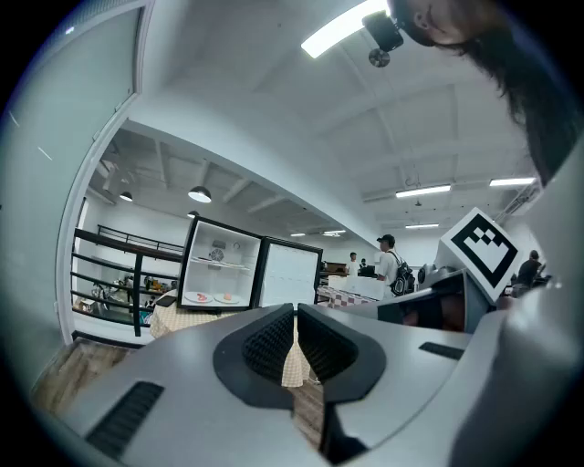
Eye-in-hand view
the fridge @ (219, 270) depth estimate: 0.85 m
the spot at (377, 185) distance to camera: 3.42 m
measured depth of the spot at (234, 176): 3.67 m
estimated 3D distance, the fridge @ (219, 270) to the spot at (189, 268): 0.19 m
the spot at (227, 197) to the spot at (189, 268) depth separation: 3.83 m
the spot at (299, 149) depth value: 2.29 m
sensor-to-spot at (254, 295) distance: 0.76 m
